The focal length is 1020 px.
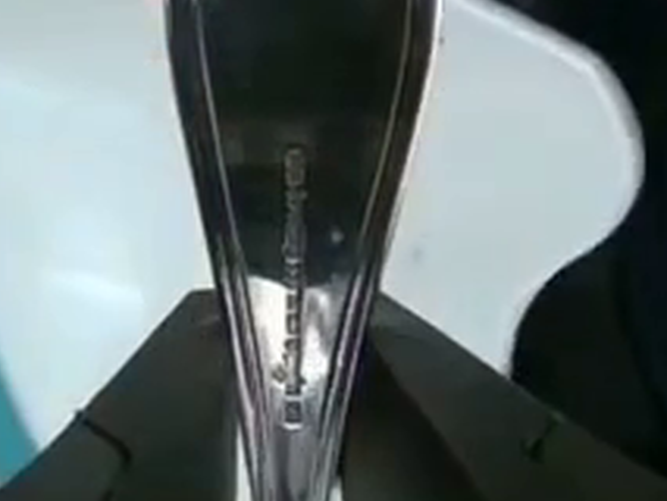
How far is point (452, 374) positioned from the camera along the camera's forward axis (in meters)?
0.087

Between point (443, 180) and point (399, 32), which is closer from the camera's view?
point (399, 32)

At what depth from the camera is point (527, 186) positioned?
196 mm

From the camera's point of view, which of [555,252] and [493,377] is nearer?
[493,377]

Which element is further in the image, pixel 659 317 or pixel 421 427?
pixel 659 317

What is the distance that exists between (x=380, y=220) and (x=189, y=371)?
0.071ft

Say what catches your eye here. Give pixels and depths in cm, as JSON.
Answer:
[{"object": "metal spoon", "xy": [295, 183], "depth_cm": 9.0}]

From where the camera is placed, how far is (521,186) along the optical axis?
19.6 cm

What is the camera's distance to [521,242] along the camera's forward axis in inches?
7.97

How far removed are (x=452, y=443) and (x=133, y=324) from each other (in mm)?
141

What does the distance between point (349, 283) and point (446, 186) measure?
0.368 feet

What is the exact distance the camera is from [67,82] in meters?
0.188

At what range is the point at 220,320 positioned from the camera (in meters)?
0.095

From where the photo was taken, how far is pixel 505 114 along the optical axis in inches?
7.32

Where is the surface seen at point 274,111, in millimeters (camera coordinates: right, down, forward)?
(-5, -12, 88)

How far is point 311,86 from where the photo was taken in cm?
8.7

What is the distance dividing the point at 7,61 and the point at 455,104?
82mm

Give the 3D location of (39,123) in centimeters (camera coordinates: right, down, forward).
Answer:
(-5.6, -2.4, 18.8)
